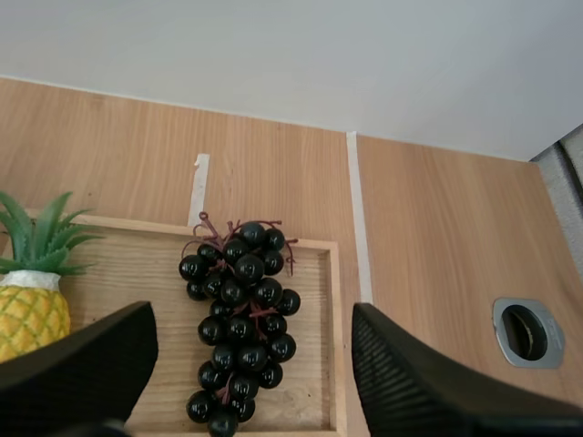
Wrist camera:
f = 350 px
[request] Length of the straight line joining point (367, 370) and point (132, 160)? Report lengths in mm. A rough figure will do. Spell it out.
[reply] three hundred thirteen millimetres
[request] Which is nearer to us in this shot, point (209, 327) or point (23, 341)?
[reply] point (23, 341)
[request] Estimate how far from the lens point (503, 282) is. Report lengths in mm. A rough figure will do. Spell it out.
[reply] three hundred seventy-eight millimetres
[request] What distance separates point (307, 313) from the camera? Report lengths in mm. A rough figure will do. Spell it out.
[reply] three hundred six millimetres
